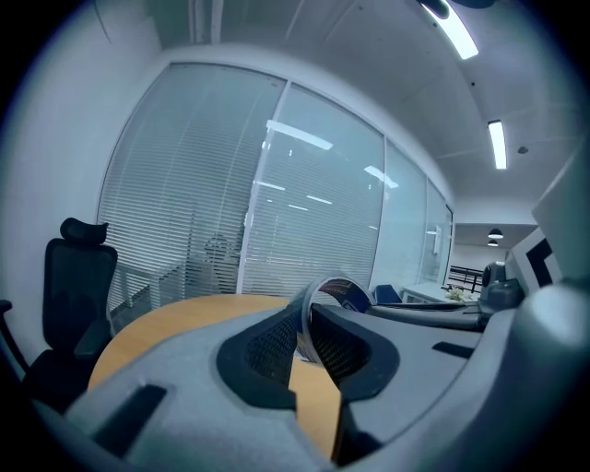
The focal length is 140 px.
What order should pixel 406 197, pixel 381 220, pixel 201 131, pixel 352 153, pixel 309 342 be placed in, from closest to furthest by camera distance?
pixel 309 342 → pixel 201 131 → pixel 352 153 → pixel 381 220 → pixel 406 197

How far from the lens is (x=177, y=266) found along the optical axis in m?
0.66

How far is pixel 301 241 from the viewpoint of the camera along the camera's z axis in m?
0.91

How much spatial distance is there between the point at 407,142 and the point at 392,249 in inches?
56.86

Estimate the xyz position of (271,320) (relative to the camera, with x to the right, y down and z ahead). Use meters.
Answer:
(-0.017, 0.055, 0.082)

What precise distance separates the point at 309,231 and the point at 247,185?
19.22 inches

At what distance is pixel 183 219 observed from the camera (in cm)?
66.1

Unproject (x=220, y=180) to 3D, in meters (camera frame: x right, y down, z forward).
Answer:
(-0.453, -0.331, 0.721)

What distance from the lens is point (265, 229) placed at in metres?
0.83

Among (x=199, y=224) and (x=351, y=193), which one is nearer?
(x=199, y=224)

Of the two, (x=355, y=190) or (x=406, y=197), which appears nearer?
(x=355, y=190)

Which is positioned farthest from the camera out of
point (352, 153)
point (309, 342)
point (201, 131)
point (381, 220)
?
point (381, 220)

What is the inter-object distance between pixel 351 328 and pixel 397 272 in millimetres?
1698

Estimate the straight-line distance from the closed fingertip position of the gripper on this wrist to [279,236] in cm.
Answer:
76.1

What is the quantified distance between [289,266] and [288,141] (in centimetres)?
84.4

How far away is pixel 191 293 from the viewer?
69.1 centimetres

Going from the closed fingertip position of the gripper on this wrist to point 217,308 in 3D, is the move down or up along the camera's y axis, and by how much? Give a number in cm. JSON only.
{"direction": "down", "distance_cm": 27.5}

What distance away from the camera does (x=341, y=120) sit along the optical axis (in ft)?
3.21

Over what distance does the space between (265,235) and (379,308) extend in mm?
773

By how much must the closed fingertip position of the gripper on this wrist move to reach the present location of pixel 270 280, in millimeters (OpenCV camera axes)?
(-183, 227, 743)

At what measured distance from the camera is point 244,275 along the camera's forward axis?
79.6 centimetres

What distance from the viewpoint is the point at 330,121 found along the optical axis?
0.94 meters

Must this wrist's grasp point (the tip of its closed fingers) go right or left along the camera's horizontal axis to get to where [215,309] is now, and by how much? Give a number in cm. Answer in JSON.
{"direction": "left", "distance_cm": 38.0}

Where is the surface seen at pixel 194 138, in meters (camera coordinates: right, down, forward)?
(-0.633, -0.602, 0.633)

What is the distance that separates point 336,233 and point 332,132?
0.82 m

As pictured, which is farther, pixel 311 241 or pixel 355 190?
pixel 355 190

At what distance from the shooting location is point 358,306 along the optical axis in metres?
0.14
